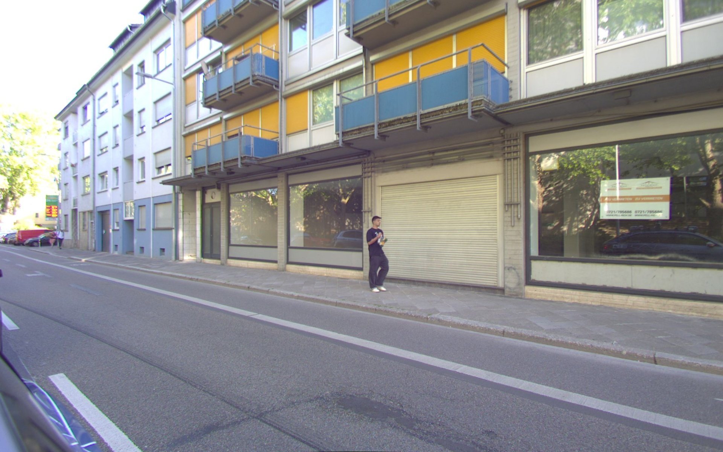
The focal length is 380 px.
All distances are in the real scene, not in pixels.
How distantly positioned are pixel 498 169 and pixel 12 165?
302 ft

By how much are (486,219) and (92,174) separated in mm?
31659

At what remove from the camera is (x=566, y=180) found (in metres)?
11.9

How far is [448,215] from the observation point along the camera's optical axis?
9044 millimetres

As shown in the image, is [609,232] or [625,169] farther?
[609,232]

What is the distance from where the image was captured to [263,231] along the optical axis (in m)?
17.1

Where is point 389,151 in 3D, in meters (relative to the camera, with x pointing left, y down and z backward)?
(-0.90, -1.91, -10.09)

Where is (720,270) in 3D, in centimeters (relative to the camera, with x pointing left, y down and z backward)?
(-575, 70, -592)

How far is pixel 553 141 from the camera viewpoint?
747cm

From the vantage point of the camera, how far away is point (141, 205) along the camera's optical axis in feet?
72.8

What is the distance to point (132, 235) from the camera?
25059mm

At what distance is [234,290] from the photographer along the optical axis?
10631 millimetres

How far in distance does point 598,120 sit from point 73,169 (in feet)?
134

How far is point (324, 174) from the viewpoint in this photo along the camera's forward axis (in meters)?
11.9

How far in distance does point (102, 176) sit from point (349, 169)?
2527 cm

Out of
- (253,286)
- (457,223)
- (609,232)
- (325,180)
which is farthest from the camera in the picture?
(609,232)

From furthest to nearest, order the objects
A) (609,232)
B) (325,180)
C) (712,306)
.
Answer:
(609,232), (325,180), (712,306)

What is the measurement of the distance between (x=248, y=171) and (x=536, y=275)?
1031cm

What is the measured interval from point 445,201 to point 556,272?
2839 mm

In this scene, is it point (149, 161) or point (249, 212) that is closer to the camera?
point (249, 212)

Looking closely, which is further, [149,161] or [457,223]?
[149,161]

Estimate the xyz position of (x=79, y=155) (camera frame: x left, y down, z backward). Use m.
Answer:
(23.66, -5.76, -32.15)

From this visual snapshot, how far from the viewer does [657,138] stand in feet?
21.3
